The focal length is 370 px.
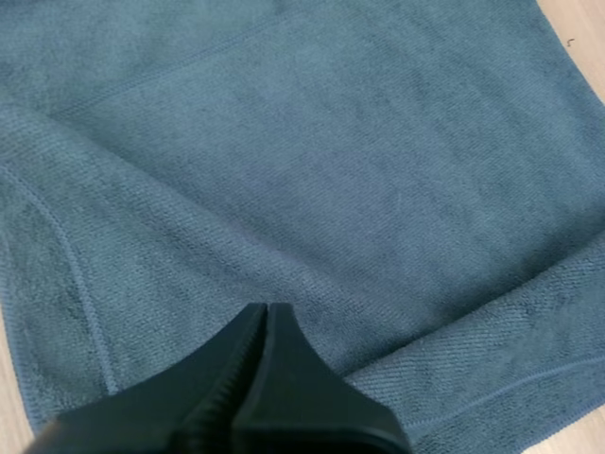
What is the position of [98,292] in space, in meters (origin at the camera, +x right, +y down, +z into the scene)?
(-0.105, 0.036, 0.185)

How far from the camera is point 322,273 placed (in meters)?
0.206

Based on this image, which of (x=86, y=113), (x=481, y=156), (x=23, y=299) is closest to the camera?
(x=23, y=299)

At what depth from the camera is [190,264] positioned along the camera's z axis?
195 mm

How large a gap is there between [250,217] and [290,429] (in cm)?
16.5

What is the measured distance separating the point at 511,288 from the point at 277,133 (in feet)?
0.557

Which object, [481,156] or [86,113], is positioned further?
[481,156]

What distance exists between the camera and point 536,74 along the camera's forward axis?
10.29 inches

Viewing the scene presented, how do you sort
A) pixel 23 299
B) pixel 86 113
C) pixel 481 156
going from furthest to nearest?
pixel 481 156 → pixel 86 113 → pixel 23 299

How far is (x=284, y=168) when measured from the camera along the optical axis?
0.214 metres

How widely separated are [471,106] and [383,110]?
6.4 cm

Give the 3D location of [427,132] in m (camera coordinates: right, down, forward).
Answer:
(0.077, -0.057, 0.236)

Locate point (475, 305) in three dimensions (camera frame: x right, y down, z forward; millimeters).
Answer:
(100, 50, 218)

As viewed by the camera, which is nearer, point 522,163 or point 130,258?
point 130,258

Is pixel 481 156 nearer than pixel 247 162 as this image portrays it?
No

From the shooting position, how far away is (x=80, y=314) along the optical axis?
7.20 inches

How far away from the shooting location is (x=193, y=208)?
0.200 m

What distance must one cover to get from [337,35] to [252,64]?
6.1cm

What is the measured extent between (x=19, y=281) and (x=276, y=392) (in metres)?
0.180

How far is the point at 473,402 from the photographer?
0.640 ft

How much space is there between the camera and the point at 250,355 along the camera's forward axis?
0.286ft

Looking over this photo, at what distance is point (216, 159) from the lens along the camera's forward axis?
0.208 m

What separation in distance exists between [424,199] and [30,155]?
21.7 centimetres
